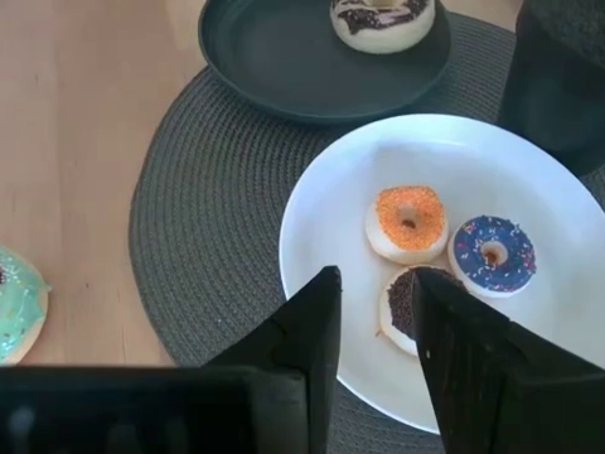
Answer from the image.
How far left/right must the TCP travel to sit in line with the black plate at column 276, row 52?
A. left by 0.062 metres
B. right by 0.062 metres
A.
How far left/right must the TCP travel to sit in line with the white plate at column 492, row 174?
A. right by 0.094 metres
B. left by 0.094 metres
A.
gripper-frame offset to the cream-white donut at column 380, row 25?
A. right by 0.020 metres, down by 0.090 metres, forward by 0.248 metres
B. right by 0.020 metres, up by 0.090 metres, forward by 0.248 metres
B.
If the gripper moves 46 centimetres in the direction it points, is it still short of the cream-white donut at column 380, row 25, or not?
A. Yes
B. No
B.
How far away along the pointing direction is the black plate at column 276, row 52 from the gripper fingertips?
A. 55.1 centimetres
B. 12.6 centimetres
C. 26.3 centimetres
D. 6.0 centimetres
C.
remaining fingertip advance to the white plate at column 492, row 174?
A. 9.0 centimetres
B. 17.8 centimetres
B.
